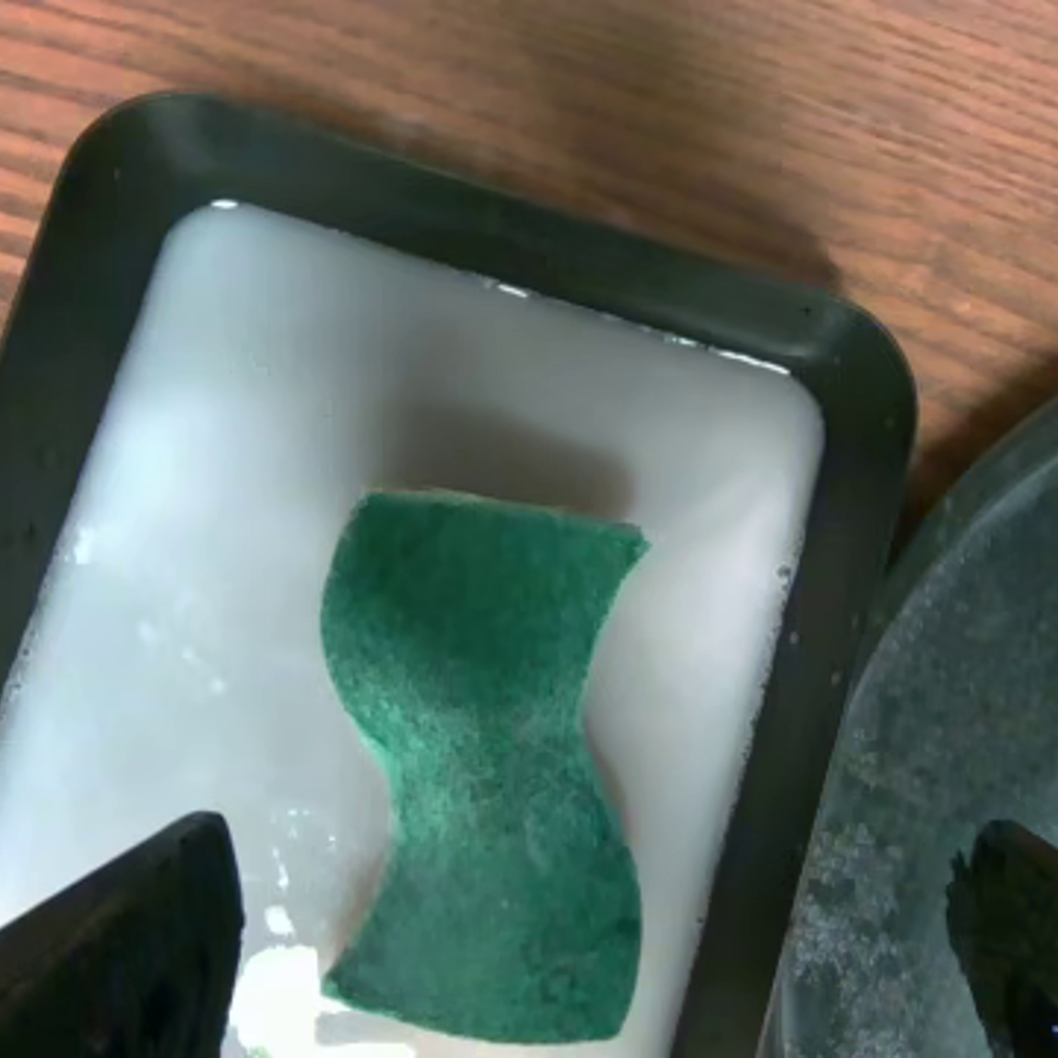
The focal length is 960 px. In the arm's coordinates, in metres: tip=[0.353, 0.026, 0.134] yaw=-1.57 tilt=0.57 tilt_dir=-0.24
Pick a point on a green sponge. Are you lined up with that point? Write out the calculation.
Green sponge: at (492, 956)
Going straight down, the gripper lands at: (516, 736)
Gap right in the picture ≈ -0.005 m
Gap up in the picture ≈ -0.045 m
Picture right, in the arm's axes = (cos(yaw), sin(yaw)) = (cos(-1.57), sin(-1.57)) = (0.001, -1.000)
Picture up, in the arm's axes = (-sin(yaw), cos(yaw)) = (1.000, 0.001)
Move = gap right * picture right + gap up * picture up = -0.005 * (0.001, -1.000) + (-0.045) * (1.000, 0.001) = (-0.045, 0.005) m
Target = tip + move = (0.353, 0.026) + (-0.045, 0.005) = (0.308, 0.031) m
Distance to move = sqrt((-0.045)^2 + 0.005^2) = 0.045 m
Lined up (within 0.02 m)? 0.045 >= 0.02, so no
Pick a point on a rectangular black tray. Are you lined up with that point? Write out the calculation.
Rectangular black tray: at (177, 151)
Going straight down, the gripper lands at: (516, 736)
Gap right in the picture ≈ -0.077 m
Gap up in the picture ≈ 0.127 m
Picture right, in the arm's axes = (cos(yaw), sin(yaw)) = (cos(-1.57), sin(-1.57)) = (0.001, -1.000)
Picture up, in the arm's axes = (-sin(yaw), cos(yaw)) = (1.000, 0.001)
Move = gap right * picture right + gap up * picture up = -0.077 * (0.001, -1.000) + 0.127 * (1.000, 0.001) = (0.127, 0.077) m
Target = tip + move = (0.353, 0.026) + (0.127, 0.077) = (0.480, 0.103) m
Distance to move = sqrt(0.127^2 + 0.077^2) = 0.149 m
Lined up (within 0.02 m)? 0.149 >= 0.02, so no
